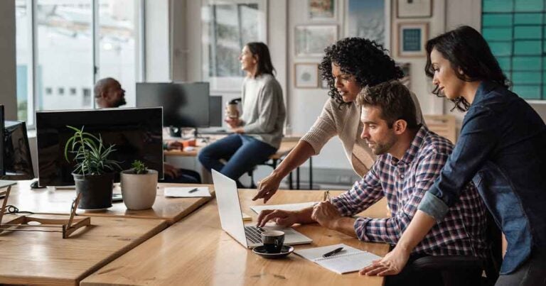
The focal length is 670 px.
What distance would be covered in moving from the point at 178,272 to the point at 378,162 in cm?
92

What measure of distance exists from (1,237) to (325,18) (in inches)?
214

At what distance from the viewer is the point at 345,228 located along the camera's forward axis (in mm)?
2285

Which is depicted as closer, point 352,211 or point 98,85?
point 352,211

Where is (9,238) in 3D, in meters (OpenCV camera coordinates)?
(-0.87, 0.31, 2.22)

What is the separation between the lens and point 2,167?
2650 mm

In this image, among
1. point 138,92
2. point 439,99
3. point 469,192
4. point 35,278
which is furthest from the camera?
point 439,99

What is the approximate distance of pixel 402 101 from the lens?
2238mm

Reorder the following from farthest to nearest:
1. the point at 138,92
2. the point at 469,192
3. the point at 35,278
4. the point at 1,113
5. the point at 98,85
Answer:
the point at 138,92 > the point at 98,85 > the point at 1,113 > the point at 469,192 > the point at 35,278

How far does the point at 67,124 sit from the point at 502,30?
17.3 feet

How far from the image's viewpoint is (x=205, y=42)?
7.58 metres

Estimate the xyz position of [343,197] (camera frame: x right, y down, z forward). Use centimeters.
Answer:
(27, 21, 256)

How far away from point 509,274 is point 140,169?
144cm

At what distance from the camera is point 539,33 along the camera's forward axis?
22.3 feet

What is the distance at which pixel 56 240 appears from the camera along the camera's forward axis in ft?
7.20

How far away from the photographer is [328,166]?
24.5 ft

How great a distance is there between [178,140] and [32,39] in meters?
1.44

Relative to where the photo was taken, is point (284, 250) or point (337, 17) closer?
point (284, 250)

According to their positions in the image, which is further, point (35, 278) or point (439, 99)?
point (439, 99)

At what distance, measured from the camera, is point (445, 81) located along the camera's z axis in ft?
6.72

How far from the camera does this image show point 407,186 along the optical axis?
2230mm

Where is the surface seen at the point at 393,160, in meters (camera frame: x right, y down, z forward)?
(0.42, 0.06, 2.37)

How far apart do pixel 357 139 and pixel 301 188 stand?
3966 millimetres
